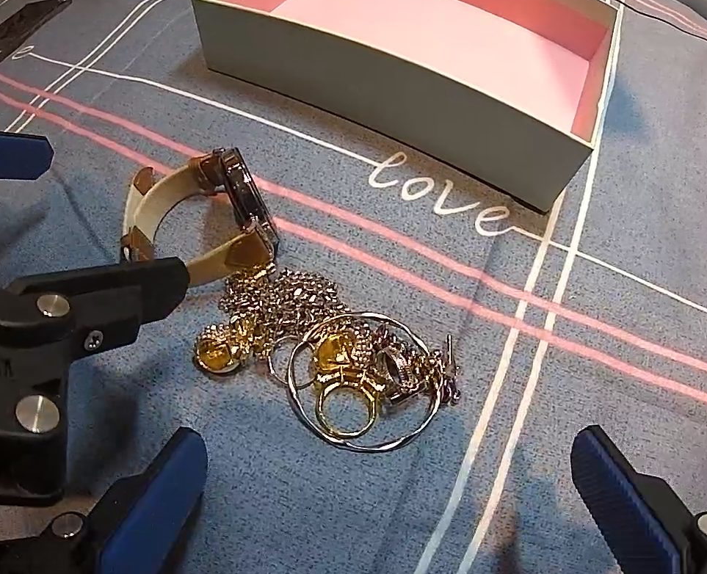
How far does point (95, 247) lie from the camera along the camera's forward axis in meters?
0.18

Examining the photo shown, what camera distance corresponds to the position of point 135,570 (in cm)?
6.9

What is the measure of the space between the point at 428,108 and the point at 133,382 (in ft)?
0.53

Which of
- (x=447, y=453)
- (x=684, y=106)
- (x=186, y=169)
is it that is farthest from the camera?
(x=684, y=106)

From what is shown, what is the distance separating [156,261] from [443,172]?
14.1cm

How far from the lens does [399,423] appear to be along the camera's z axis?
15.4 centimetres

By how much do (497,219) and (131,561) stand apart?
0.19 meters

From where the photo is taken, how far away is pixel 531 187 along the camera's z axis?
0.19m

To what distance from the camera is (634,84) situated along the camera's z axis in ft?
0.80

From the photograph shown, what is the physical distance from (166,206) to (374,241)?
9.3cm

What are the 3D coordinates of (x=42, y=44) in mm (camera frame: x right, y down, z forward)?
(-257, -197, 263)

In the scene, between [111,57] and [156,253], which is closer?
[156,253]

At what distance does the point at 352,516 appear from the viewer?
0.14 meters

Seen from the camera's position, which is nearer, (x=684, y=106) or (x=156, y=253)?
(x=156, y=253)

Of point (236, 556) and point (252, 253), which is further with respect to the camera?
point (252, 253)

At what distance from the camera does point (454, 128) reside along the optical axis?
18.4 cm

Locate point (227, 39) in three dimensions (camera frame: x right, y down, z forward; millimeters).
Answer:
(-66, -126, 199)

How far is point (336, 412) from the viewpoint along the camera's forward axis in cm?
15.5

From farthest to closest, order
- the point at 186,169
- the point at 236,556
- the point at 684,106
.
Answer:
the point at 684,106 > the point at 186,169 > the point at 236,556

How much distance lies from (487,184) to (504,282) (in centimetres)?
5.1

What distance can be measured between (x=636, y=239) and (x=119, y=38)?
13.68 inches

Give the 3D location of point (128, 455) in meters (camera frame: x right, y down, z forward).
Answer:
(-0.082, 0.060, 0.140)

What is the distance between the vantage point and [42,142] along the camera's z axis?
147 mm
